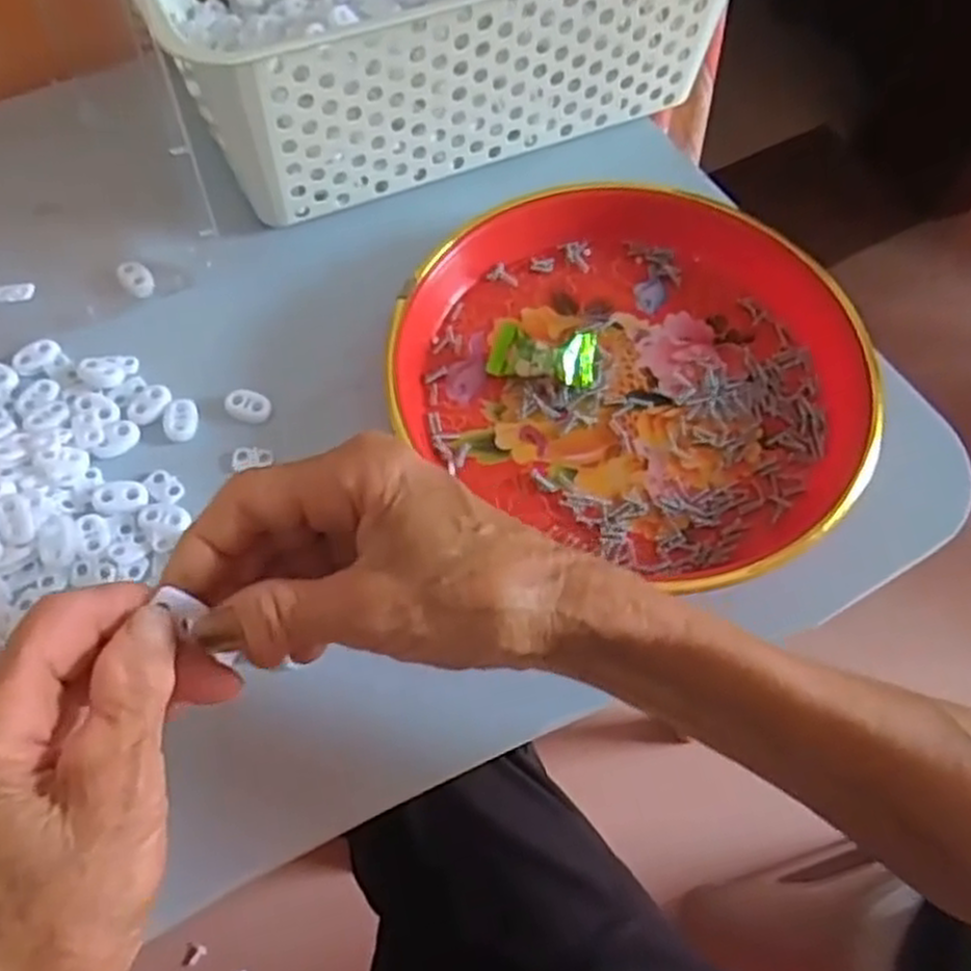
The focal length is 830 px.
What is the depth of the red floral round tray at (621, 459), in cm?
39.2
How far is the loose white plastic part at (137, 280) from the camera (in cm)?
42.1
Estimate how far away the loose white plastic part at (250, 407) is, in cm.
38.8
